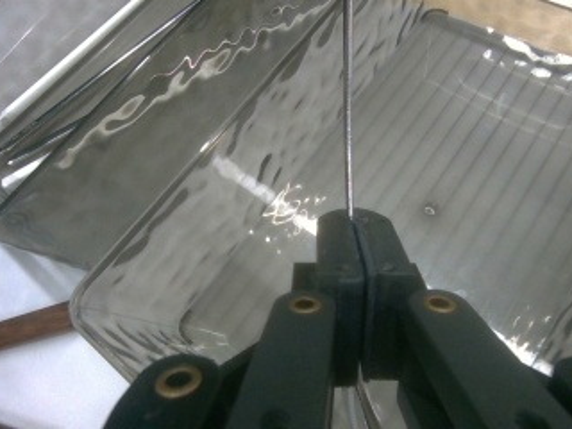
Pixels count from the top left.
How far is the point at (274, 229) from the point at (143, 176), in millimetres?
74 millimeters

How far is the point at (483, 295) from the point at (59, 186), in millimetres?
197 millimeters

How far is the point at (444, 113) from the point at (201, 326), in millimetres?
178 millimeters

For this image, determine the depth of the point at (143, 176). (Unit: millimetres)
209 millimeters

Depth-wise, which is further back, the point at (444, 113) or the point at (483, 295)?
The point at (444, 113)

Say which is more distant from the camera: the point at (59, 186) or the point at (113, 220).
The point at (113, 220)

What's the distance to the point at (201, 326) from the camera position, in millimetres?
202 millimeters

